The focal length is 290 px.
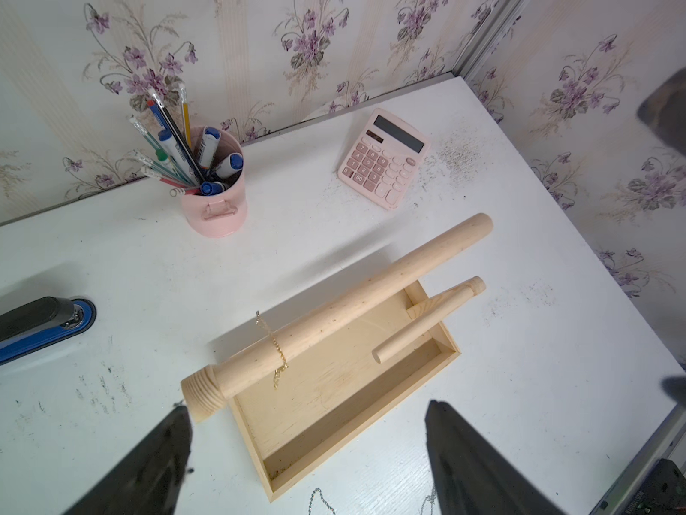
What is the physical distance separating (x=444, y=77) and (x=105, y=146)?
0.693 metres

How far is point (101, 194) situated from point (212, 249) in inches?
6.92

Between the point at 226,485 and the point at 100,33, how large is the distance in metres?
0.467

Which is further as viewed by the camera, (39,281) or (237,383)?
(39,281)

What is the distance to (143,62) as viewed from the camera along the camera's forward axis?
29.2 centimetres

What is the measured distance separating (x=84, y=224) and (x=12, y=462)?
0.870 feet

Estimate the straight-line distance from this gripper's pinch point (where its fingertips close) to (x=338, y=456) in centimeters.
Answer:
33.6

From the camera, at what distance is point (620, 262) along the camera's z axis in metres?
0.650

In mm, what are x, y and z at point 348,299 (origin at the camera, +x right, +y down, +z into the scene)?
(2, 24, 182)

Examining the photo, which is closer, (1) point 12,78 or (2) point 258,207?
(1) point 12,78

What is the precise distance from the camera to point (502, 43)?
649 millimetres

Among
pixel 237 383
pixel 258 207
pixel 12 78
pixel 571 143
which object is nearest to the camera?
pixel 237 383

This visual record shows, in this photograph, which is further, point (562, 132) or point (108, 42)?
point (562, 132)

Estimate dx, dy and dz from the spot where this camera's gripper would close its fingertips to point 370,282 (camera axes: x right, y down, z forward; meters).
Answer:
(0.027, -0.034, 0.097)

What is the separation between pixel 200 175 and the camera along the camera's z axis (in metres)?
0.346

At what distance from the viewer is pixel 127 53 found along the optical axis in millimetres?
277

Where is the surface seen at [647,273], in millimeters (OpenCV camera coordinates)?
(584, 28, 623)

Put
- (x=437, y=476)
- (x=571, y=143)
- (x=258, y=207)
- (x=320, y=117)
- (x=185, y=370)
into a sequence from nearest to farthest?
(x=437, y=476)
(x=185, y=370)
(x=258, y=207)
(x=320, y=117)
(x=571, y=143)

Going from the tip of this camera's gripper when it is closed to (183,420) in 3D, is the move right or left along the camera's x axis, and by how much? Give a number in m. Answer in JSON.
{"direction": "left", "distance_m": 0.039}

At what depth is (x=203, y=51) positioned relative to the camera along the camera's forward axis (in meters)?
0.322

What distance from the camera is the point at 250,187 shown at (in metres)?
0.453

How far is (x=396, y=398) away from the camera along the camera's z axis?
383 millimetres

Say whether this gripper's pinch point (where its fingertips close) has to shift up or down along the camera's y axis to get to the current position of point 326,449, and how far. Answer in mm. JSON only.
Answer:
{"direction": "down", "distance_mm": 165}

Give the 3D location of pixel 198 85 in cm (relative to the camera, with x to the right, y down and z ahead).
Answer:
(-18.6, -20.7, 35.1)

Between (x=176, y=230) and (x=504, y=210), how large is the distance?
586 millimetres

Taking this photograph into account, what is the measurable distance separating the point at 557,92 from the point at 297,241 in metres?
0.592

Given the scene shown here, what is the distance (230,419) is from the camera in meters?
0.350
